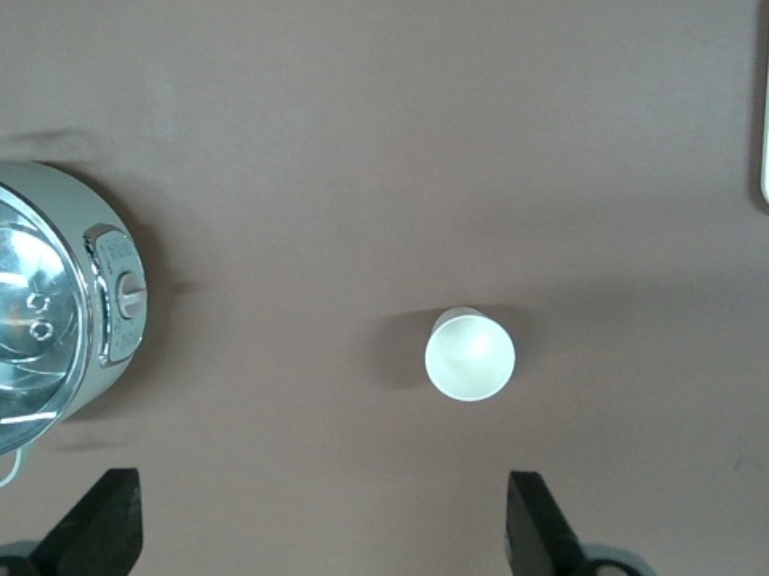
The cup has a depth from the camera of 552 millimeters.
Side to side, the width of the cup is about 79 millimeters.
